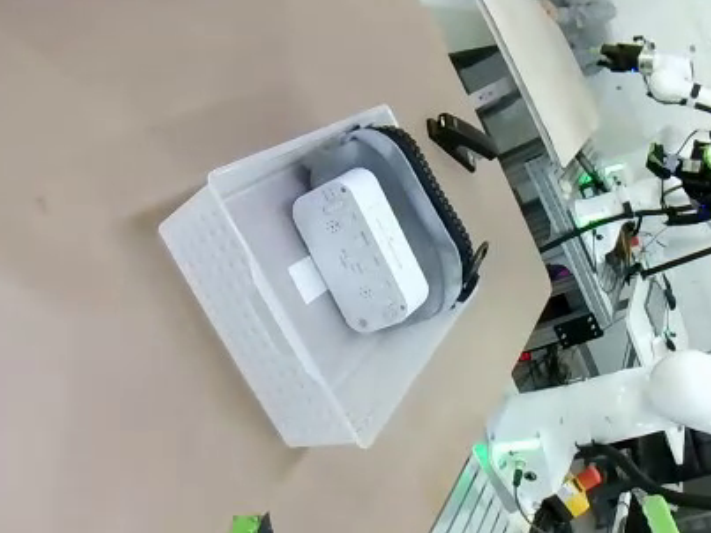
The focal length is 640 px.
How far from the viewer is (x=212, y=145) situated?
0.525m

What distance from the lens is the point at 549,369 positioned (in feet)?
10.012

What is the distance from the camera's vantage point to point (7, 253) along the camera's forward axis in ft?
1.135

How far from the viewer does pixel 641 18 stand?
119.85 inches

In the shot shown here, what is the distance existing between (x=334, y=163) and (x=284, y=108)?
95 mm

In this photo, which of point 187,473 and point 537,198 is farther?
point 537,198

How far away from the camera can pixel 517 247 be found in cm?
101.8

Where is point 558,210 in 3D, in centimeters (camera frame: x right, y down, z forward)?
(65.4, -19.1, 199.7)

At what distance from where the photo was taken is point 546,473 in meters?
0.991

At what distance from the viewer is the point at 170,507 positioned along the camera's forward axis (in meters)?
0.373

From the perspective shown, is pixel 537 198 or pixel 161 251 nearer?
pixel 161 251

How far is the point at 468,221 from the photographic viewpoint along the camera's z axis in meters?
0.894

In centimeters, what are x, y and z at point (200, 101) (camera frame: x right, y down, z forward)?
(-13.4, -14.3, 53.0)

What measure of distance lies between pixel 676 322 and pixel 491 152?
7.751 feet

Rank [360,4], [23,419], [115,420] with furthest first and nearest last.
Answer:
[360,4]
[115,420]
[23,419]

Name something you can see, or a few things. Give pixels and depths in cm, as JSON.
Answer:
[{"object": "basket", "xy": [253, 336], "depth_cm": 43.7}, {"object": "box", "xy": [359, 256], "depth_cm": 55.2}, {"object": "stapler", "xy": [459, 138], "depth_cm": 89.4}]

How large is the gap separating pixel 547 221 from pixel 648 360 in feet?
2.035

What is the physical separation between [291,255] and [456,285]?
15.3cm
